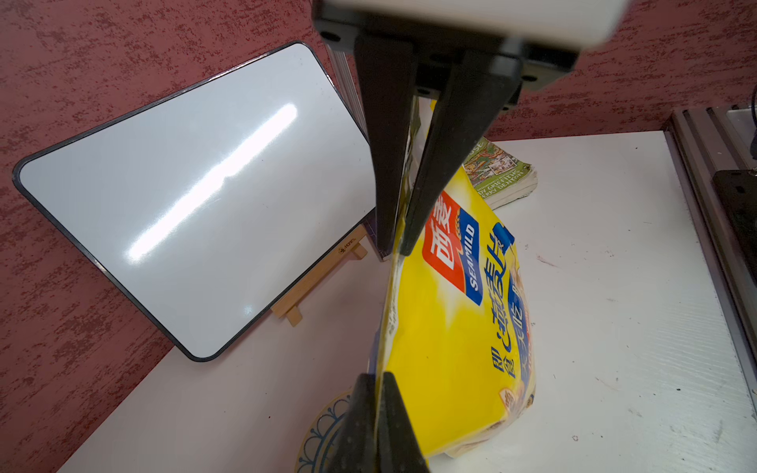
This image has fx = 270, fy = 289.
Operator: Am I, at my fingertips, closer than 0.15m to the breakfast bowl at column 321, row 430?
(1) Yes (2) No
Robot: 2
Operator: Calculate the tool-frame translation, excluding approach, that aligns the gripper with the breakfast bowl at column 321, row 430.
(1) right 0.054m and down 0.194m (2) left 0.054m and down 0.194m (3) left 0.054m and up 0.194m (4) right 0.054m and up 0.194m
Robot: 2
